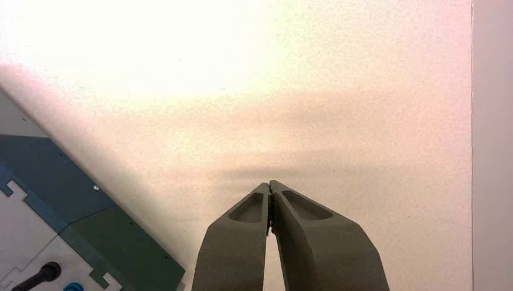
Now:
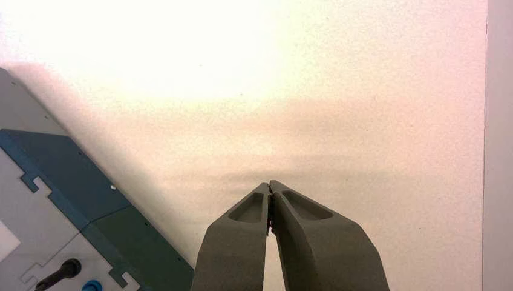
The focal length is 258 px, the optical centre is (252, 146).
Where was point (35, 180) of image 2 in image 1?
[9, 184]
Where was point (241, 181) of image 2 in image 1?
[227, 176]
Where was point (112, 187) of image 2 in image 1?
[95, 187]
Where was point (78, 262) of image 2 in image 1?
[58, 265]
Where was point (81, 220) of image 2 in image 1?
[59, 223]
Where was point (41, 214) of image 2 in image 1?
[17, 218]
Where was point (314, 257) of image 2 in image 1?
on the gripper
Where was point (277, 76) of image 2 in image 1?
[260, 68]
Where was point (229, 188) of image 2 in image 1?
[215, 184]
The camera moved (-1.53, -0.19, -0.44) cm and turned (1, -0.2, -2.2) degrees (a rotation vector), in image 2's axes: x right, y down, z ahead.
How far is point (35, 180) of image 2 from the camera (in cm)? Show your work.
Same point in image 1: (9, 184)
Lens distortion: small
Without the rotation = (9, 184) rotated by (-1, 0.2, 2.2) degrees = (9, 179)
Parallax in x = 9 - 35 = -26 px
Pixels from centre = 9 - 252 = -243 px
Depth = (focal length · move right - pixels from centre · move ahead) / parallax = (258 · (-1.53) - (-243) · (-0.44)) / (-26) = (-394.74 - 106.92) / (-26) = -501.66 / (-26) = 19.3 cm
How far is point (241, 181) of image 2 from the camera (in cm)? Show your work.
Same point in image 1: (227, 176)
Lens distortion: small
Without the rotation = (227, 176) rotated by (-1, 0.2, 2.2) degrees = (227, 180)
Parallax in x = 227 - 241 = -14 px
Pixels from centre = 227 - 252 = -25 px
Depth = (focal length · move right - pixels from centre · move ahead) / parallax = (258 · (-1.53) - (-25) · (-0.44)) / (-14) = (-394.74 - 11) / (-14) = -405.74 / (-14) = 29.0 cm
